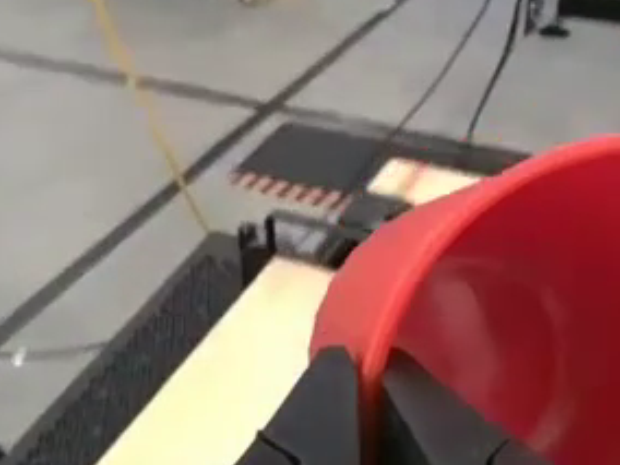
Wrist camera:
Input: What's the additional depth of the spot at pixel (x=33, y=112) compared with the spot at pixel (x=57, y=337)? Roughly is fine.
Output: 4 feet
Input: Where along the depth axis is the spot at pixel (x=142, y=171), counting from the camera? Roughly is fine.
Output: 8 feet
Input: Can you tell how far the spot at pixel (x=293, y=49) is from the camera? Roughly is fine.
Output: 11 feet
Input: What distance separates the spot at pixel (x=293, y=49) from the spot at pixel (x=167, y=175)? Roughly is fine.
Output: 4 feet
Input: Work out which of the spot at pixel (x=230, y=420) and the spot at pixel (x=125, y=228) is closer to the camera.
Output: The spot at pixel (x=230, y=420)
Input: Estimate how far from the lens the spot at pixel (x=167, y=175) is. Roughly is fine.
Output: 8 feet
